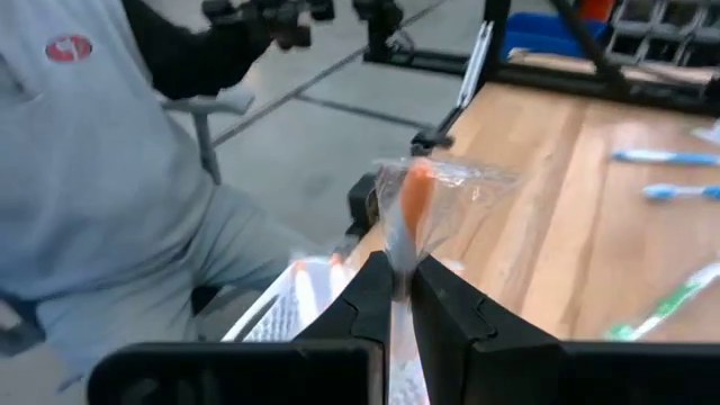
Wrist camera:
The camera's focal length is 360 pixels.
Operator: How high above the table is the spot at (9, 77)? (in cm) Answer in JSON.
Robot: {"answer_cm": 17.4}
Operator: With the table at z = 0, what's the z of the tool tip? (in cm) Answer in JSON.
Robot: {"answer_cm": 23.6}
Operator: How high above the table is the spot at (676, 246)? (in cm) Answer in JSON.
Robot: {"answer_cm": 0.0}
